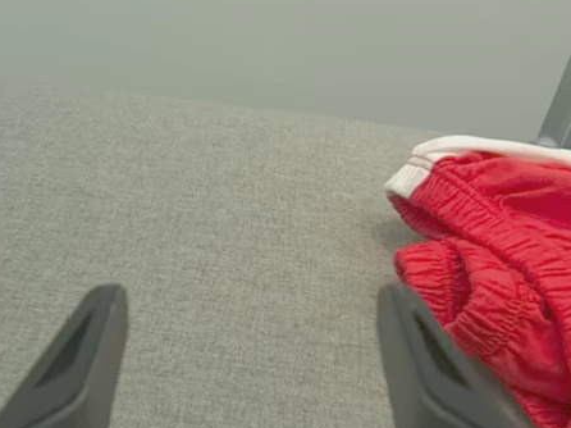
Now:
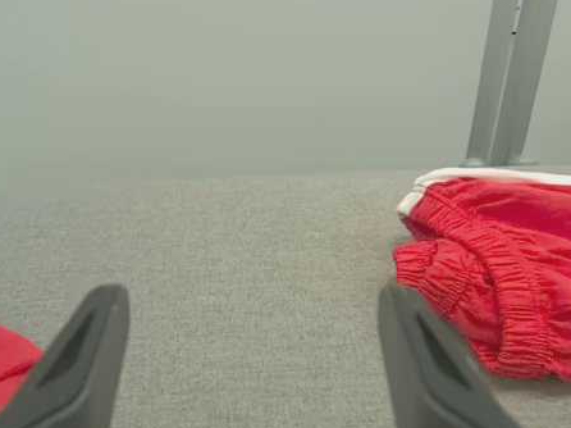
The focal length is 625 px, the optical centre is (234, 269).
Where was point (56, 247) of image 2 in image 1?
[36, 156]
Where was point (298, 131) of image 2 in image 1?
[359, 72]
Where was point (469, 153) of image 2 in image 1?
[541, 133]
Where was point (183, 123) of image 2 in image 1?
[232, 41]
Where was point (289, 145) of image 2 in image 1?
[345, 86]
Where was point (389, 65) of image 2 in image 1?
[477, 13]
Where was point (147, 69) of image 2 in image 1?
out of view
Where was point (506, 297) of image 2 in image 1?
out of view
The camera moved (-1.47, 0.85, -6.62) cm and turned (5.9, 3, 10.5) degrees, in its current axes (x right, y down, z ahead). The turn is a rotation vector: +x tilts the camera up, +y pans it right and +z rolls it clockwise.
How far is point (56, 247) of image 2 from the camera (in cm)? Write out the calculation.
Match in image 1: (36, 156)
Lens distortion: small
Without the rotation = (36, 156) rotated by (-5.9, -3, -10.5) degrees = (-10, 261)
Disparity in x = -10 - 56 = -66 px
Pixels from centre = -10 - 234 = -244 px
Depth = (focal length · move right - pixels from centre · move ahead) / disparity = (625 · (-1.47) - (-244) · (-6.62)) / (-66) = (-918.75 - 1615.28) / (-66) = -2534.03 / (-66) = 38.4 cm
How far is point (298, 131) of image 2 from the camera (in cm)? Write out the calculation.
Match in image 1: (359, 72)
Lens distortion: small
Without the rotation = (359, 72) rotated by (-5.9, -3, -10.5) degrees = (292, 126)
Disparity in x = 292 - 298 = -6 px, too small to triangulate
Depth by eye ≈ 77.9 cm
